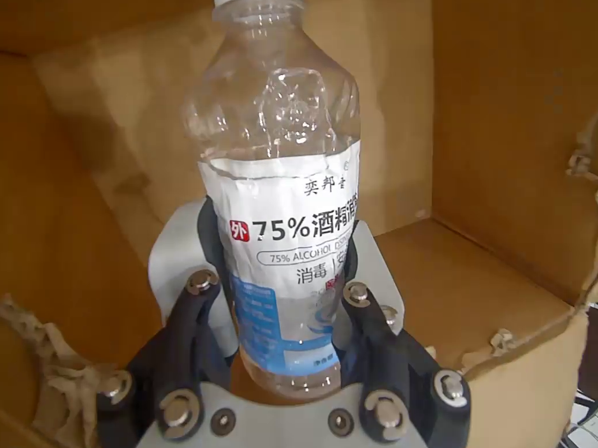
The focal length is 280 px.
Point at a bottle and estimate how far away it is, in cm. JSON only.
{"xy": [271, 122], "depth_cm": 8.1}
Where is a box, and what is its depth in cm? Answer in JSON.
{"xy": [531, 92], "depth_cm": 16.2}
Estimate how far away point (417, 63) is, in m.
0.231
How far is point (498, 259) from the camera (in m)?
0.224
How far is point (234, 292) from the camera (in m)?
0.117
